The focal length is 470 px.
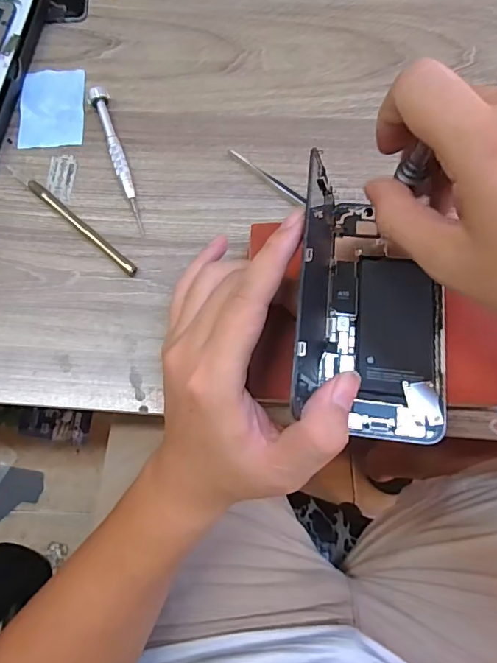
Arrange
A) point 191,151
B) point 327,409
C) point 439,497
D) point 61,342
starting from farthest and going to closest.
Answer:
point 439,497
point 191,151
point 61,342
point 327,409

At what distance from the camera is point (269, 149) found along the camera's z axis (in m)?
0.37

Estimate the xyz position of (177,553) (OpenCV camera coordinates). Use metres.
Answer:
(-0.045, 0.136, 0.299)

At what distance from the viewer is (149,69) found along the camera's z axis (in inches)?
14.88

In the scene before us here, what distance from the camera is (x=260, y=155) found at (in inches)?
14.43

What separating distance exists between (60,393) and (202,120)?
23.8 cm

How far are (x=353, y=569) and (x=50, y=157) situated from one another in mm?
490

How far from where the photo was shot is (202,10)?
394 millimetres

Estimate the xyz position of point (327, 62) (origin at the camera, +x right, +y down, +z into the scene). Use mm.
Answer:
(66, -228, 388)

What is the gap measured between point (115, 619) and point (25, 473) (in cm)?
81.3

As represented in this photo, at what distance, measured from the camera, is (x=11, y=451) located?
1005 millimetres

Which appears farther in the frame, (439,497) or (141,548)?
(439,497)

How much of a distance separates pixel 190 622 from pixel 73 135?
1.381 ft

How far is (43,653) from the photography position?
31.1 centimetres

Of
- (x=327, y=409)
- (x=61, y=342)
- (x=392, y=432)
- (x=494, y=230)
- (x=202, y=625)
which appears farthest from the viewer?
(x=202, y=625)

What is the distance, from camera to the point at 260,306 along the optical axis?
0.23 m

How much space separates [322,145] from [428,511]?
1.246 ft

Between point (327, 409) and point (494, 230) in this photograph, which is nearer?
point (494, 230)

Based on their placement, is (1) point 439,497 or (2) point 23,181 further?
(1) point 439,497

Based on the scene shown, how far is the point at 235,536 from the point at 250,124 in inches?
14.44

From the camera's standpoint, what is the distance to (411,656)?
445mm

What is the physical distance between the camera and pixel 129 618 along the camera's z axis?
0.30m

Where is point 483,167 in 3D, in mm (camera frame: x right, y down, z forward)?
(86, -61, 176)
